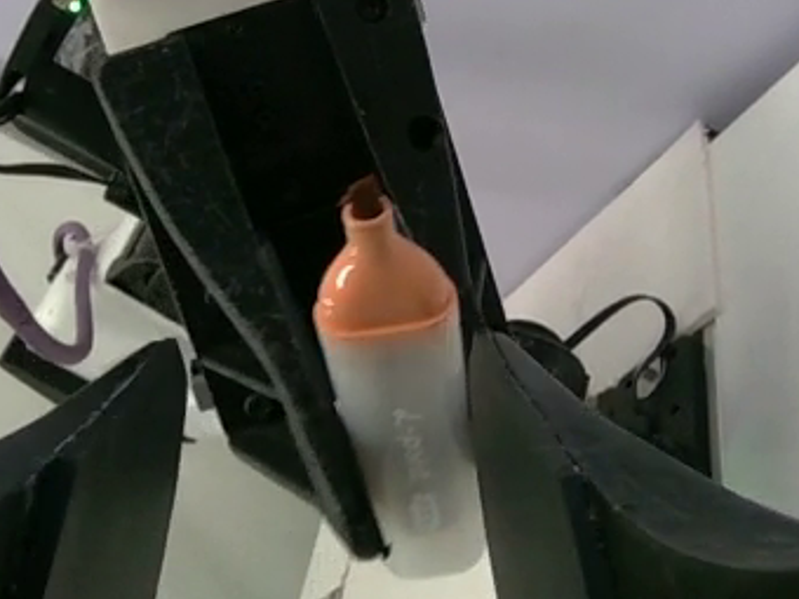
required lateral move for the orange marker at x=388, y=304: right
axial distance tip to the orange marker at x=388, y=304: 0.009m
